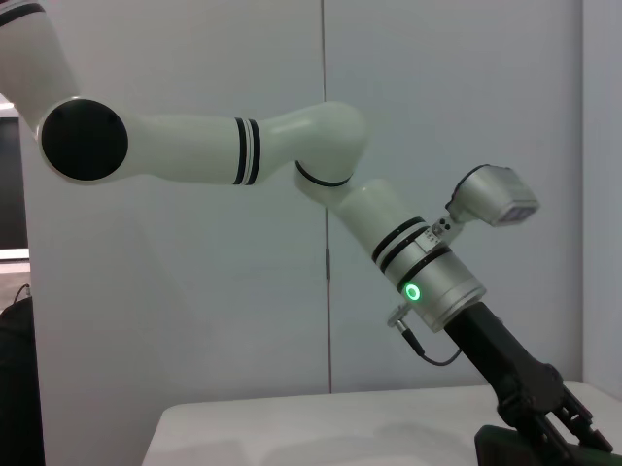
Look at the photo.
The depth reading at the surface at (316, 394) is 803mm.
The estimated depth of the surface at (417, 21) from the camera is 753mm.
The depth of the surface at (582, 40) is 770mm.
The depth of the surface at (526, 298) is 814mm.
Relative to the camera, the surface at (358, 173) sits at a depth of 771mm.
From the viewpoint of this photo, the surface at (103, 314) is 764mm away.
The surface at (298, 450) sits 626mm from the camera.
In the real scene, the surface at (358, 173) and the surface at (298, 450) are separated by 350mm, point to point.
